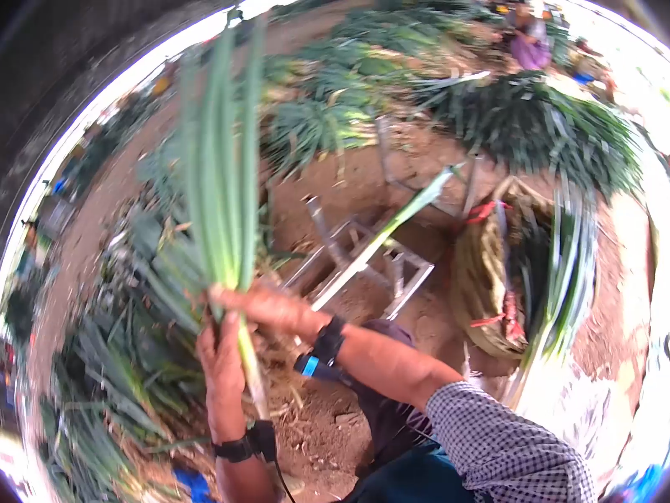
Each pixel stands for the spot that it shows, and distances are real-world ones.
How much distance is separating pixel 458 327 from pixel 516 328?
219 mm

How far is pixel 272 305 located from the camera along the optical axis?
1.123 feet

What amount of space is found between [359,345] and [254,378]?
0.181 meters

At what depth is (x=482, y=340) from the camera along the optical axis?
28.29 inches

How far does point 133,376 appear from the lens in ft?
2.149

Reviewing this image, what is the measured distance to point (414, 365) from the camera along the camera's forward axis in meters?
0.318

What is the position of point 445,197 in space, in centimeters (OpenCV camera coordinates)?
(48.9, -24.0, 105.4)

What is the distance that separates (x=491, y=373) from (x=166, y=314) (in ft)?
4.094

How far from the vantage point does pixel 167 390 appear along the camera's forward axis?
69.8cm

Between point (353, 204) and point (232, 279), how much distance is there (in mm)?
919

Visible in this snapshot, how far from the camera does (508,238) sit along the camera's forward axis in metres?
0.711

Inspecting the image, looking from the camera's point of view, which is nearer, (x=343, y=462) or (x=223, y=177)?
(x=223, y=177)

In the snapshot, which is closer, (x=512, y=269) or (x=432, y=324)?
(x=512, y=269)

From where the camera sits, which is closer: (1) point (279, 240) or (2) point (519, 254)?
(2) point (519, 254)

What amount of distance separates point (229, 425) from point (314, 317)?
0.664 ft

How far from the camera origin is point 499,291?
0.661 m

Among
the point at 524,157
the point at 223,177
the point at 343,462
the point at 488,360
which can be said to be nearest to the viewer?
the point at 223,177

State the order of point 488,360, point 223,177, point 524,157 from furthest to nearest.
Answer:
point 524,157 → point 488,360 → point 223,177

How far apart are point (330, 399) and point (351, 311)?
0.336 meters

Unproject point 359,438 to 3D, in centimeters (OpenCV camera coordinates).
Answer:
(8.6, 62.9, 70.3)

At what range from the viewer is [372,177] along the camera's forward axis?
46.48 inches

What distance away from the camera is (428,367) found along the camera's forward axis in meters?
0.315

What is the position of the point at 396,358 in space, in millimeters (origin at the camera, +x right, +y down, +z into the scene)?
(86, 147, 329)
